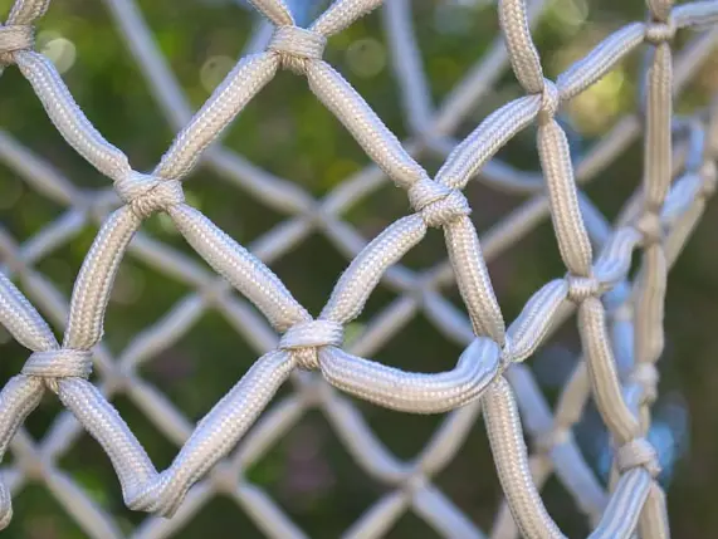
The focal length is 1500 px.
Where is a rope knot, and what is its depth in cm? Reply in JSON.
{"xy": [149, 194], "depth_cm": 37.2}
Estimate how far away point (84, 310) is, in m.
0.373
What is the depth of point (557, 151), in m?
0.405
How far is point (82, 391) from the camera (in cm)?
37.1
